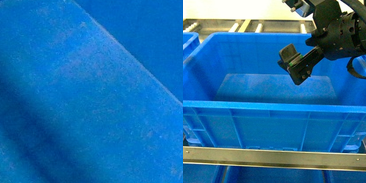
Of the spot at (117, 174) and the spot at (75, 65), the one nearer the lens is the spot at (117, 174).
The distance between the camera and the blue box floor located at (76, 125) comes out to 13.0 inches.
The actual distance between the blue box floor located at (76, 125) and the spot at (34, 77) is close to 2.6 inches.
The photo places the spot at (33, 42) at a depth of 14.6 inches.
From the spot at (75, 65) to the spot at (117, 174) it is 4.7 inches.
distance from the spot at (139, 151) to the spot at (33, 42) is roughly 6.1 inches
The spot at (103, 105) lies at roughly 13.6 inches from the camera.
